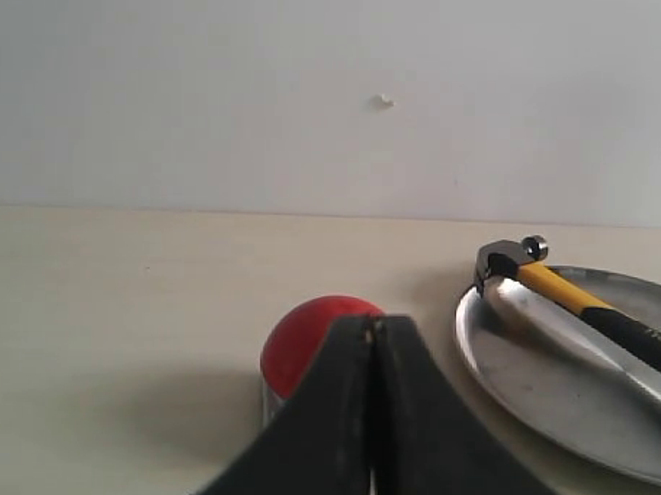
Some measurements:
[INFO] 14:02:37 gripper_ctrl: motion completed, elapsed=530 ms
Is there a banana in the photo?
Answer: No, there is no banana in view.
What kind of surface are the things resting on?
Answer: They are on a plain, pale tabletop in front of a light wall.
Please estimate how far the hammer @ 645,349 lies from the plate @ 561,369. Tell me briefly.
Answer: The distance of the hammer @ 645,349 from the plate @ 561,369 is about 6.2 cm.
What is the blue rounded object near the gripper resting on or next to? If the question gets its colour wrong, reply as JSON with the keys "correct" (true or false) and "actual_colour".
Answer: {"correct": false, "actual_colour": "red"}
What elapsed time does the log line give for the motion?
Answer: 530 ms
